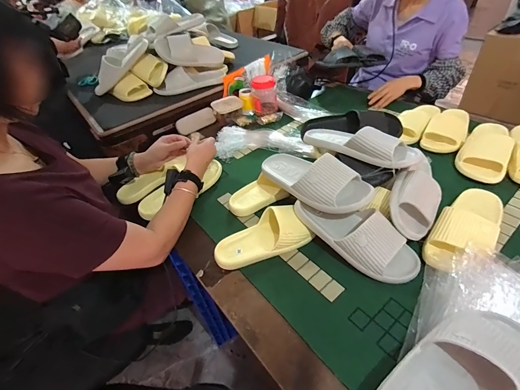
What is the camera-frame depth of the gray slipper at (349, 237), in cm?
56.0
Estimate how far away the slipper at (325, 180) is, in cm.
61.2
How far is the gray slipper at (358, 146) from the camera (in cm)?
66.1
